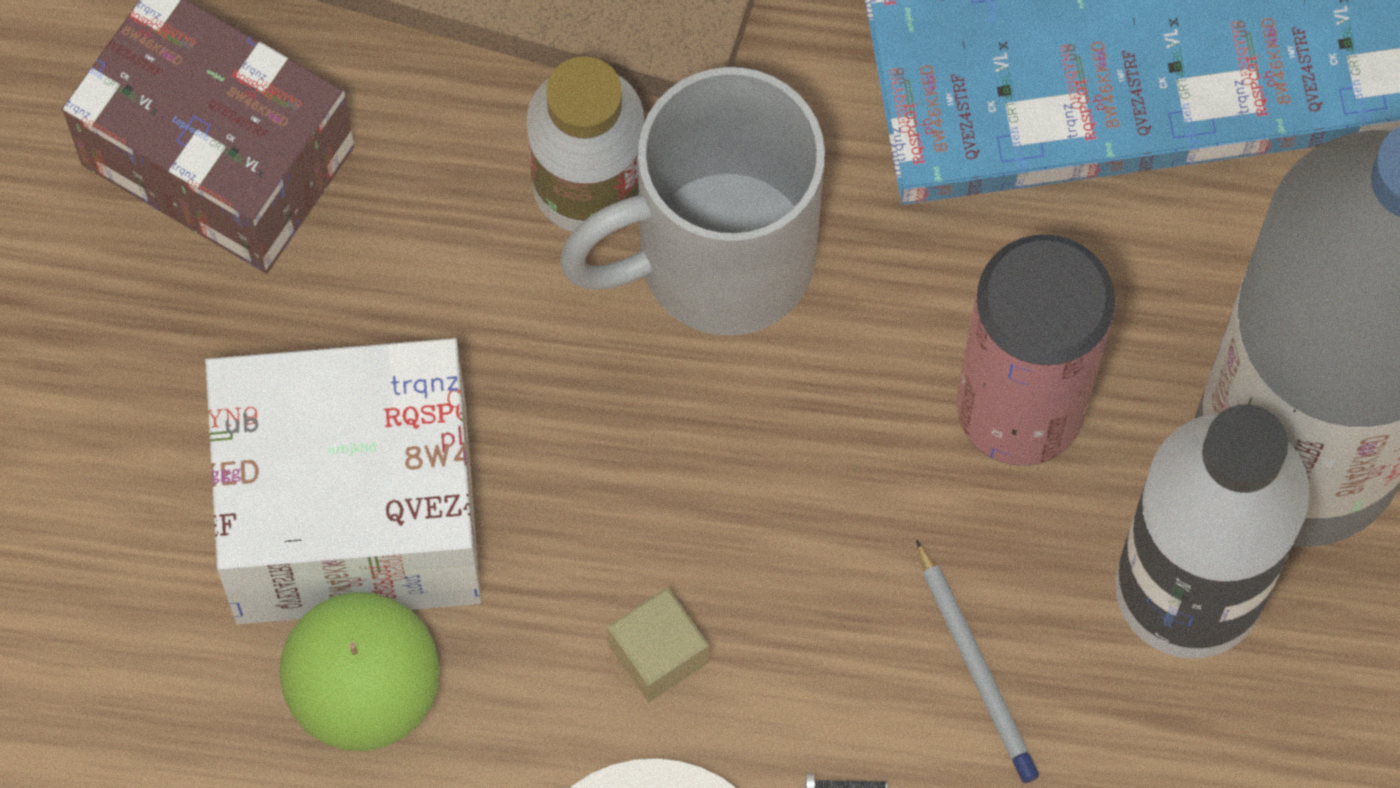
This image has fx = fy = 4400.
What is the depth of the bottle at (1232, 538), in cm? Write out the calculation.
True span ≈ 6.0 cm
Edges: (1140, 498), (1285, 561)
Span in pixels = √((1285 − 1140)² + (561 − 498)²) = 158 px
Distance from the camera = focal length × true span / span in pixels = 4400 × 6.0 / 158 = 167.1 cm
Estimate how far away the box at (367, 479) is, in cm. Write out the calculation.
True span ≈ 10.0 cm
Edges: (213, 492), (470, 471)
Span in pixels = √((470 − 213)² + (492 − 471)²) = 258 px
Distance from the camera = focal length × true span / span in pixels = 4400 × 10.0 / 258 = 170.5 cm
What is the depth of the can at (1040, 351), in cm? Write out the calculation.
True span ≈ 5.2 cm
Edges: (968, 333), (1098, 366)
Span in pixels = √((1098 − 968)² + (366 − 333)²) = 134 px
Distance from the camera = focal length × true span / span in pixels = 4400 × 5.2 / 134 = 170.7 cm
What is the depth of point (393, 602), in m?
1.730
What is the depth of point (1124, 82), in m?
1.829
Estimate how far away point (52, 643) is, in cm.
176.9
